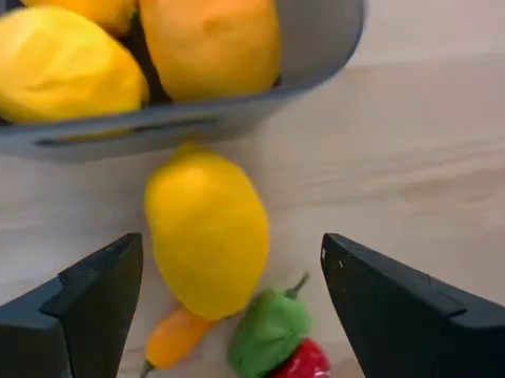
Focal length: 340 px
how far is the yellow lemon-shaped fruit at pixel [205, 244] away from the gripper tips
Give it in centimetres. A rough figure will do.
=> 2 cm.
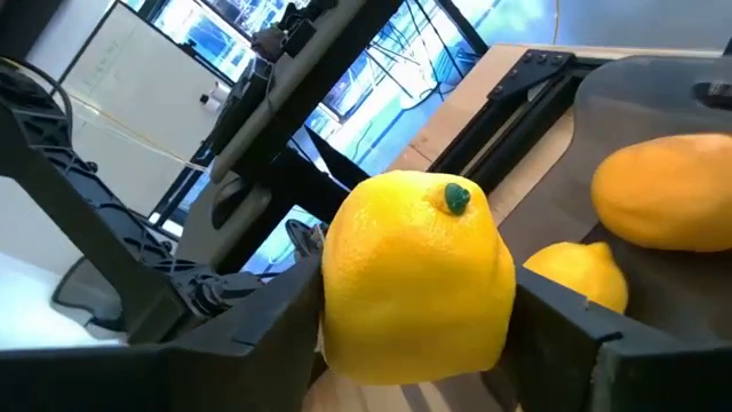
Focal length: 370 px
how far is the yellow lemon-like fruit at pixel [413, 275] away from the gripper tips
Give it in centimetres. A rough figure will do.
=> 3 cm.
